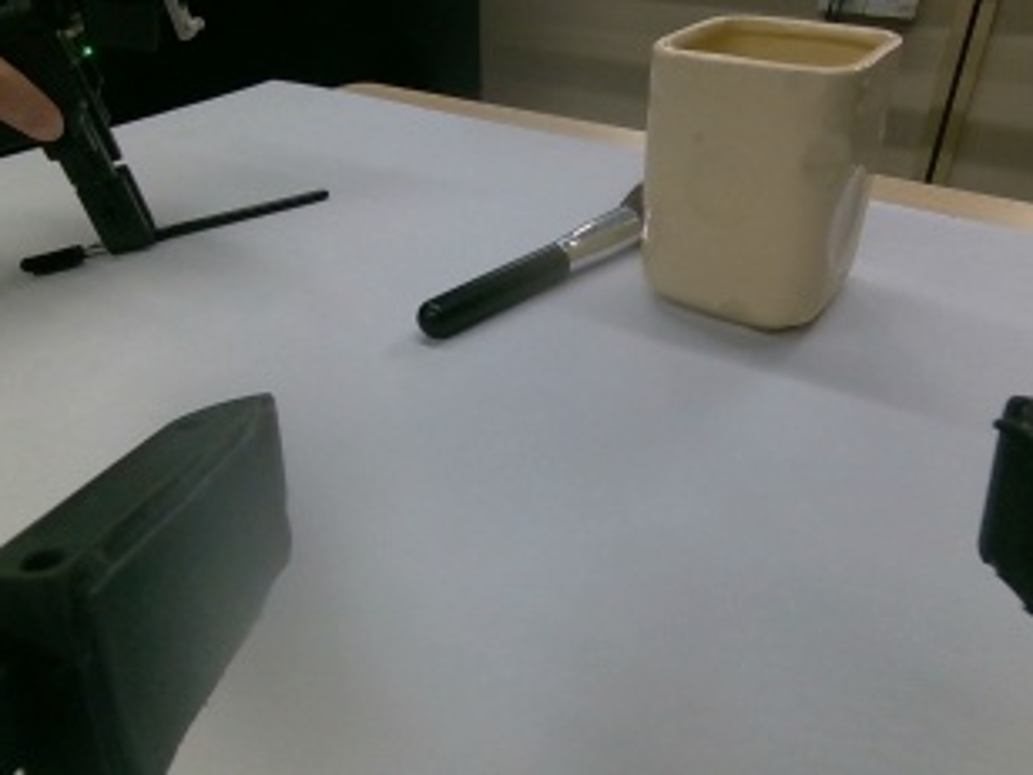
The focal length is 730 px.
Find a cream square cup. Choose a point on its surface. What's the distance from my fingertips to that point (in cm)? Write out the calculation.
Where the fingertips would meet: at (622, 412), depth ≈ 11.2 cm
Cream square cup: at (773, 85), depth ≈ 25.2 cm
Forward = object depth − fingertip depth = 25.2 − 11.2 = 14.0 cm
Right of the fingertips ≈ 6.3 cm
Down from the fingertips ≈ -10.5 cm
Total distance = √(forward² + right² + down²) = √(14.0² + 6.3² + (-10.5)²) = 18.6 cm
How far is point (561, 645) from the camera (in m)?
0.19
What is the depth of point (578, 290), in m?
0.35
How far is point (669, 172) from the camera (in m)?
0.29
